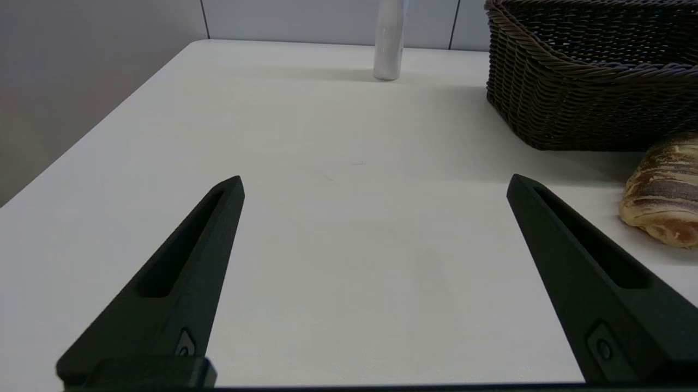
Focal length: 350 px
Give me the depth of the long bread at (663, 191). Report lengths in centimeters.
25.9
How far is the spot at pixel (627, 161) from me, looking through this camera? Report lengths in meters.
0.353
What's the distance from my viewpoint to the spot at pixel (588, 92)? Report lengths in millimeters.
292
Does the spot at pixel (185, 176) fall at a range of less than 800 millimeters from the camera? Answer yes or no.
Yes
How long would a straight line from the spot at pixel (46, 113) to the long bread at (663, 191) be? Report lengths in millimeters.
922
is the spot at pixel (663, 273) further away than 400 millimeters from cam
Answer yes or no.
No
